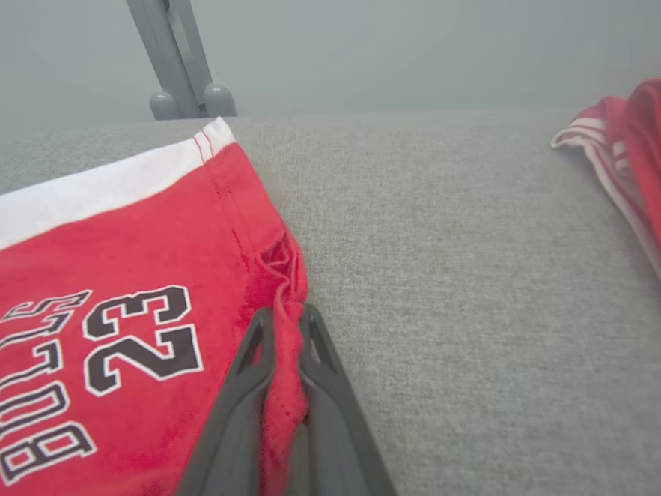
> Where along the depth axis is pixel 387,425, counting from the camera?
Around 9.8 centimeters.
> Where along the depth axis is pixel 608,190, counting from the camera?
Around 16.0 centimeters.
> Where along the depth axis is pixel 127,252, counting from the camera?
Around 13.0 centimeters.
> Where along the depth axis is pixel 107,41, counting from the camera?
Around 45.5 centimeters.
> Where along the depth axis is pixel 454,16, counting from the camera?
Around 43.6 centimeters.
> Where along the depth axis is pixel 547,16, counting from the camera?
Around 43.0 centimeters.
